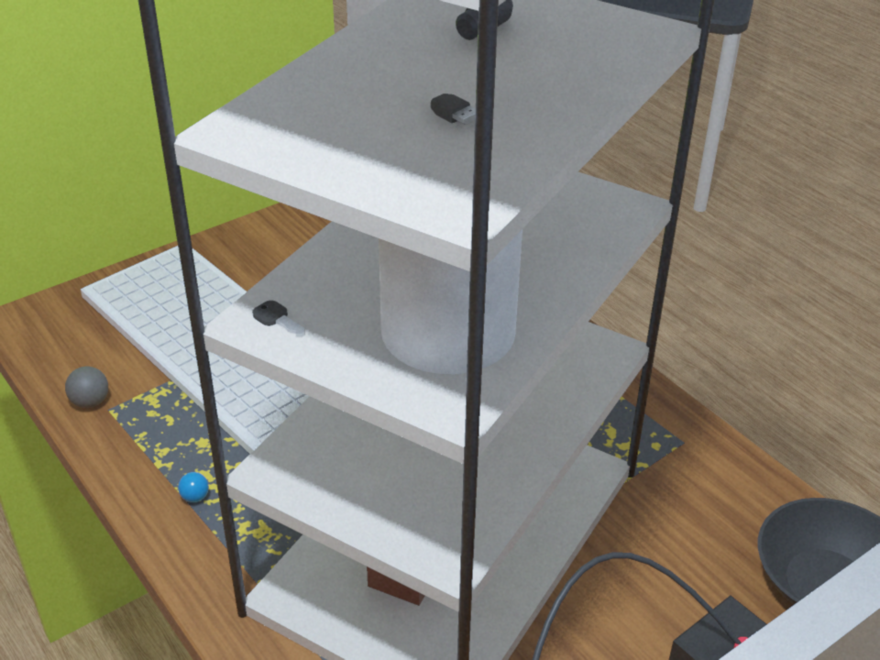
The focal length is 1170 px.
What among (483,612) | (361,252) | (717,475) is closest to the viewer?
(361,252)

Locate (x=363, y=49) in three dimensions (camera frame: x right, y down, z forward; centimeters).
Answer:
(-4.9, -18.1, 75.1)

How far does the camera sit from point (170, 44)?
4.394ft

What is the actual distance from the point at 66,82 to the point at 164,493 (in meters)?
0.52

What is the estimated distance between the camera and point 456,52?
74.8 centimetres

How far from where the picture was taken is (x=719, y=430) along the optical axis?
110.3 centimetres

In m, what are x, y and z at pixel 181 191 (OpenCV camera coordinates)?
(-0.150, -0.081, 0.678)

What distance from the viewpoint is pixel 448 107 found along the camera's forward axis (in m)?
0.67

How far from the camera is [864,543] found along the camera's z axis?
979mm

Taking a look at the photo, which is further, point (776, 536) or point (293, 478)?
point (776, 536)

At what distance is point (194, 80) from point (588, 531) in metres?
0.74

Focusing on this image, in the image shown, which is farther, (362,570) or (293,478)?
(362,570)

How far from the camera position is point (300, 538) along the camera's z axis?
38.49 inches

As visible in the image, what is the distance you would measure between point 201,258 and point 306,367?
59.4 cm

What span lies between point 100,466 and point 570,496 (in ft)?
1.39

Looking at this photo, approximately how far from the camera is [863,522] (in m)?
0.98

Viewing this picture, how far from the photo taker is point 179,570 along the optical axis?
968 mm
